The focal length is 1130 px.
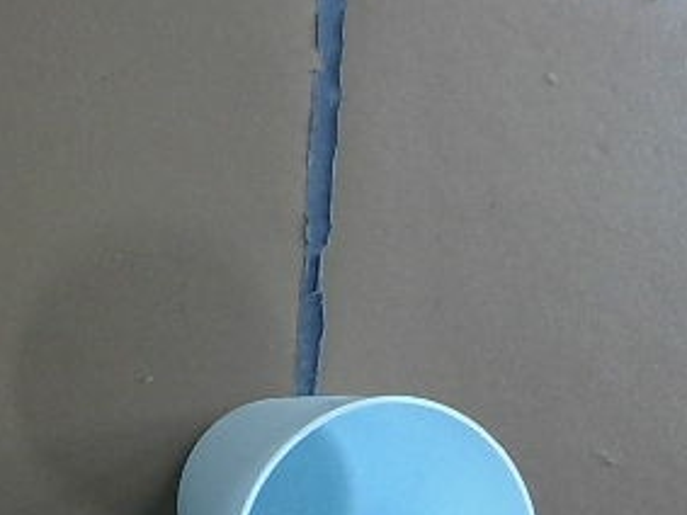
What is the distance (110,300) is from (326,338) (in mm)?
68

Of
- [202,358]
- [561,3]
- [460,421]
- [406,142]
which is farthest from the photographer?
[561,3]

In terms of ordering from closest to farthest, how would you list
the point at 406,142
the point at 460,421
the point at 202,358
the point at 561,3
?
the point at 460,421 < the point at 202,358 < the point at 406,142 < the point at 561,3

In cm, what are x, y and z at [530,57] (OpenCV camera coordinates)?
(6.1, -6.6, 37.7)

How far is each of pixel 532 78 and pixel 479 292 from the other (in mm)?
73

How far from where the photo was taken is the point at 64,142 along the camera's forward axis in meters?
0.32

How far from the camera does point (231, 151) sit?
1.100ft

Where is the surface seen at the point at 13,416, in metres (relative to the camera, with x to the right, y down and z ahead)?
(-0.091, 0.044, 0.310)

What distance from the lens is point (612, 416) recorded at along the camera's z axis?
15.31 inches

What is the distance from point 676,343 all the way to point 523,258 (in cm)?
6.6

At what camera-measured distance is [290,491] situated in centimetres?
33.5

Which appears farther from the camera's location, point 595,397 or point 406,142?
point 595,397

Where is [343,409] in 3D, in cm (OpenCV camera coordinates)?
(0.0, 3.5, 26.7)

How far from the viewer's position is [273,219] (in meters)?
0.34

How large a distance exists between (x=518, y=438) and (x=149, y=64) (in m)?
0.17

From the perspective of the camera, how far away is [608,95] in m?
0.39

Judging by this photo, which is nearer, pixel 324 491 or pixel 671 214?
pixel 324 491

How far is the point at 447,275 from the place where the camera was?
364 mm

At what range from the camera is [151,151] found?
0.33 metres

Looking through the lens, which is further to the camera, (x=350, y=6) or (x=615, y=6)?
(x=615, y=6)

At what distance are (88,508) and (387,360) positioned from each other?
101 mm

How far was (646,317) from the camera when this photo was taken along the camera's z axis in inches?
15.53

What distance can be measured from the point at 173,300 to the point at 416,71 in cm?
10.7
